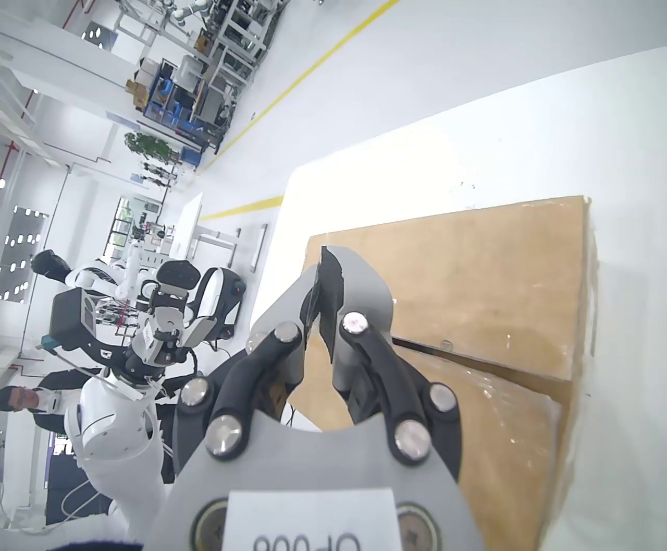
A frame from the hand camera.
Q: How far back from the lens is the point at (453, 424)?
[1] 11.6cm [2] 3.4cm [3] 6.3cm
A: 3
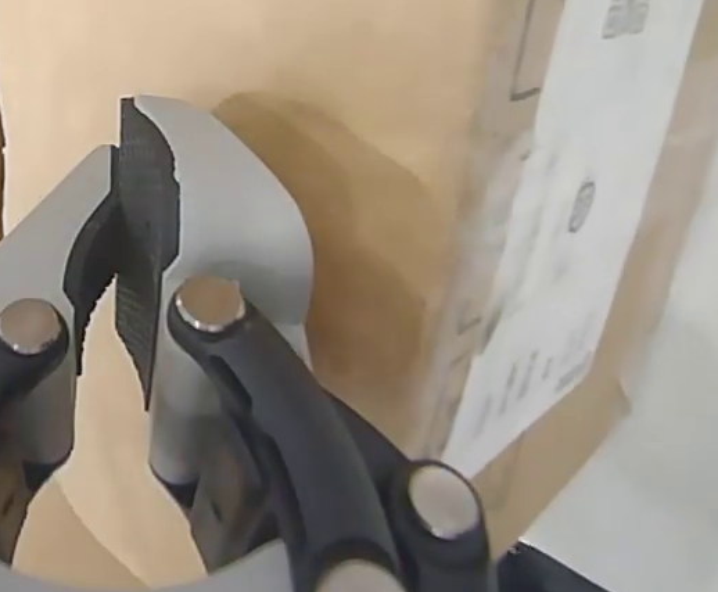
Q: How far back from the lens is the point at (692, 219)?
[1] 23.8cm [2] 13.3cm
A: 1
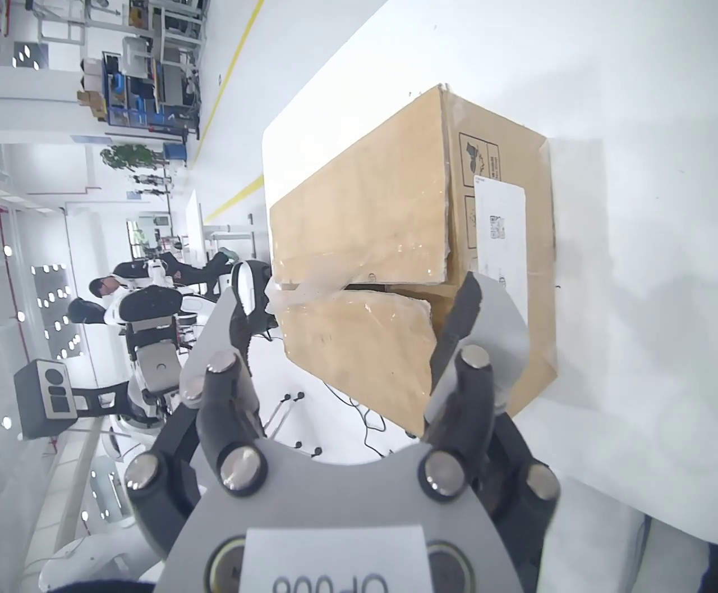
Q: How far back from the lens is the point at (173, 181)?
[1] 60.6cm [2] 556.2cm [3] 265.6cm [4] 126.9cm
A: 2
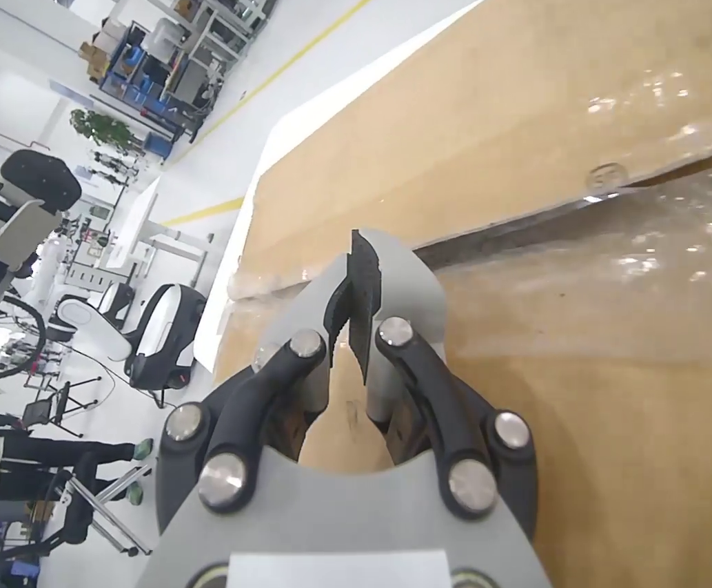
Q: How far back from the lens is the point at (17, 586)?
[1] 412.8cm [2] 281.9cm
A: 2
